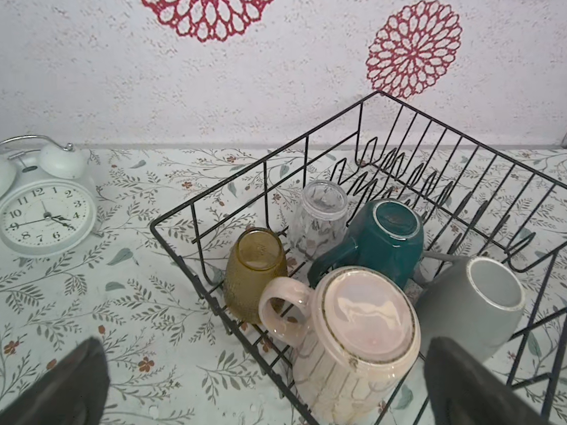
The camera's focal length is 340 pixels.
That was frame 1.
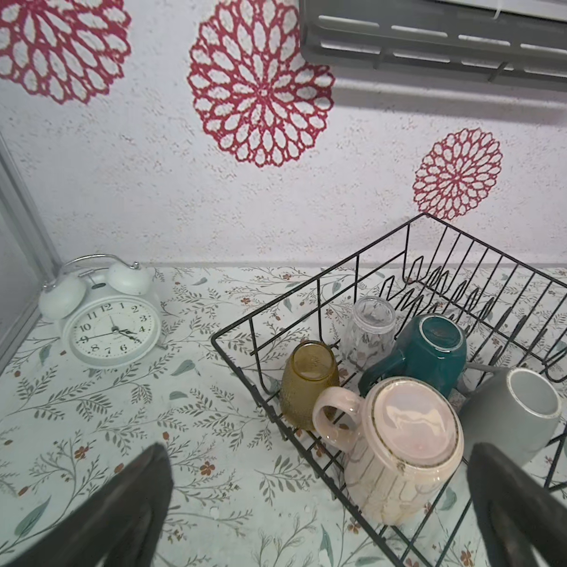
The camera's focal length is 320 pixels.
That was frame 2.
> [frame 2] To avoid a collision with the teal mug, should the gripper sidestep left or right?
Left
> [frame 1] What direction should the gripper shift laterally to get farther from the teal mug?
Left
